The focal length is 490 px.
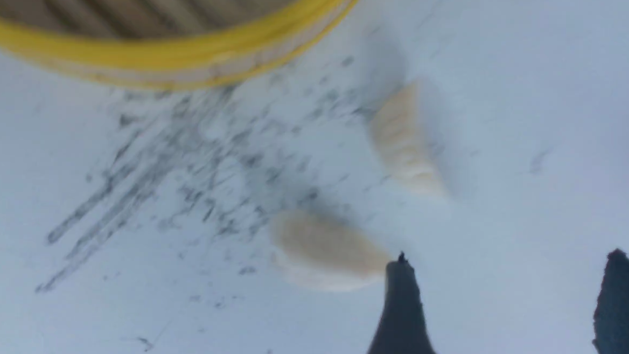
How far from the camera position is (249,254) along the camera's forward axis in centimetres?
24.2

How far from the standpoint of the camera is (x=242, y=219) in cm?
24.3

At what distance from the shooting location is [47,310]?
22.6cm

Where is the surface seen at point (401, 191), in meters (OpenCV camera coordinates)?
(0.046, 0.008, 0.257)

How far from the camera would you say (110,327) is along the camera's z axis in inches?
9.02

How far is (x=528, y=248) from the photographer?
0.26 m

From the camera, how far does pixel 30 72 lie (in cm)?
23.1

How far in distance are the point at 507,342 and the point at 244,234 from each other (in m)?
0.15

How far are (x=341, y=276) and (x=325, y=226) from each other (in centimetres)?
2.7

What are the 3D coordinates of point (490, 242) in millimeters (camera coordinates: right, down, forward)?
(93, 35, 260)

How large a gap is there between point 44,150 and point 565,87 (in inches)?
10.89

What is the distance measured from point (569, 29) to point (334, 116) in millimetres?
148

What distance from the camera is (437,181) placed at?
0.26 metres

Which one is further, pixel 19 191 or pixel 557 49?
pixel 557 49

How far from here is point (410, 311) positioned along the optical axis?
0.322 feet

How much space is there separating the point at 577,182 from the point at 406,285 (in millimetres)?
206

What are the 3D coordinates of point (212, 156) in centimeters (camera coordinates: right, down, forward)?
(-5.1, -1.0, 24.4)

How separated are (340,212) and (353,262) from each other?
26mm

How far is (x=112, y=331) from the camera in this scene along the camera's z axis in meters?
0.23

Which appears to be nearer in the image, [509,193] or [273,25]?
[273,25]
